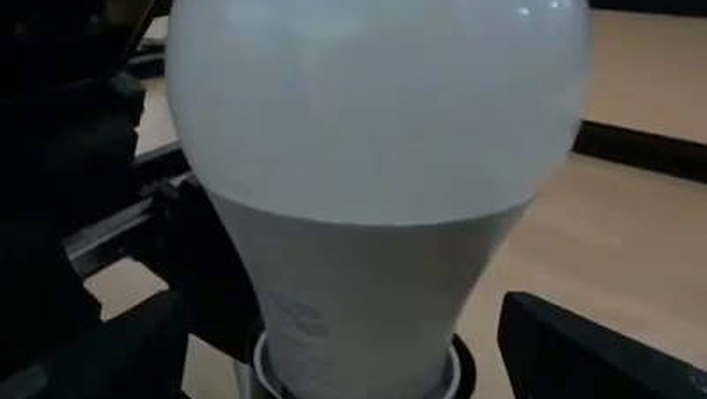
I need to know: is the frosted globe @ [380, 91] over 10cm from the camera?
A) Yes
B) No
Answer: B
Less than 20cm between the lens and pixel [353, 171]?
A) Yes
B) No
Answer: A
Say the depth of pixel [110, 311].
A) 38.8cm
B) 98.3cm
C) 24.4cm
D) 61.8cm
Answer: C
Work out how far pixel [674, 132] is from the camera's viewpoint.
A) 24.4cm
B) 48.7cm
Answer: B
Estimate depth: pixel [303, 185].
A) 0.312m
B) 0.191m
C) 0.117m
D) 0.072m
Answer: D
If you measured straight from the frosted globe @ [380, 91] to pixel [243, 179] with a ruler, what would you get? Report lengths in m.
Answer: 0.021m
